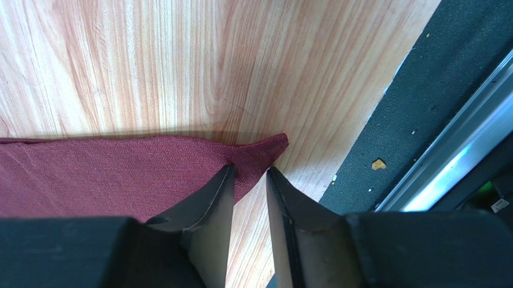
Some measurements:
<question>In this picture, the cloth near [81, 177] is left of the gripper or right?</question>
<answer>Left.</answer>
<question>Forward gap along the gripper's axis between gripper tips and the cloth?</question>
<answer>31 mm.</answer>
